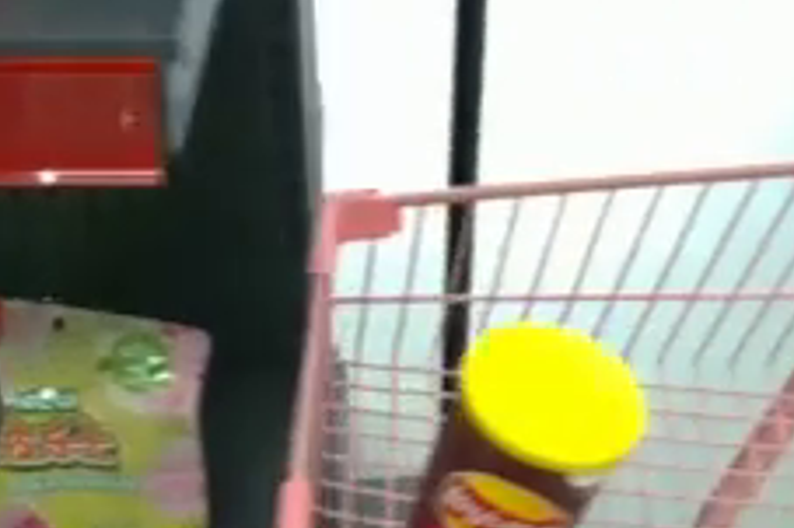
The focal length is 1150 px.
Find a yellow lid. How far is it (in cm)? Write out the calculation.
Location: (554, 396)
Endpoints: (474, 350), (633, 445)
Size in pixels = sqrt((633 - 474)^2 + (445 - 350)^2) = 185 px
Real size ≈ 6.6 cm
Distance = focal length * real size / size in pixels = 1150 * 6.6 / 185 = 41.0 cm
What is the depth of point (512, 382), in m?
0.41
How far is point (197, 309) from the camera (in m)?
0.82
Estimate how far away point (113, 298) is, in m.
0.82
